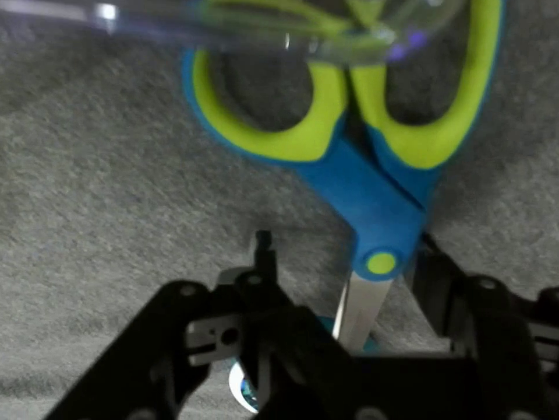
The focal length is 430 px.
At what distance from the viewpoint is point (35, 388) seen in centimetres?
26.7

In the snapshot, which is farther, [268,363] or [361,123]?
[361,123]

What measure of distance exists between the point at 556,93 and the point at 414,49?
4.7 cm

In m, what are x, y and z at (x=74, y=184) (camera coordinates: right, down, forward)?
(-0.078, -0.010, 0.160)

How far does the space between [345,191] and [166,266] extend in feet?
0.307

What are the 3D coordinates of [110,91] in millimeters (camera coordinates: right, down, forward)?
(-54, -37, 135)

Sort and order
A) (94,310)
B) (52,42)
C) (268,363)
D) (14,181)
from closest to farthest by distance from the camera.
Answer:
(268,363) → (52,42) → (14,181) → (94,310)

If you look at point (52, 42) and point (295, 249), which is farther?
point (295, 249)

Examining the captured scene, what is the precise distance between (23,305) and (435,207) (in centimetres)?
19.9

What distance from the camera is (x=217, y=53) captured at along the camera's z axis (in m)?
0.125

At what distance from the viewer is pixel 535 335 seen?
0.384ft

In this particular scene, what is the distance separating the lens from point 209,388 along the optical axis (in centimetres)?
25.8

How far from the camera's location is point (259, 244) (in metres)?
0.153

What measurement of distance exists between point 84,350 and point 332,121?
0.649 ft

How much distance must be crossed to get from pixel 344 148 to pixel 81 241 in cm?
12.0

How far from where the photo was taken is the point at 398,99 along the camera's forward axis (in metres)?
0.133

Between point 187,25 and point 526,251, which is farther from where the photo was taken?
point 526,251

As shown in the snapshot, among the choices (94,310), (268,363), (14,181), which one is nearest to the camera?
(268,363)

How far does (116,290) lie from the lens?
0.202m

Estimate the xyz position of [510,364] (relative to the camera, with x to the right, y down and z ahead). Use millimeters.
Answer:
(45, 30, 85)

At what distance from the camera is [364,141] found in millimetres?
135

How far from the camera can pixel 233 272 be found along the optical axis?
0.173m

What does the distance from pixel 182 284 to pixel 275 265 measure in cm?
3.3
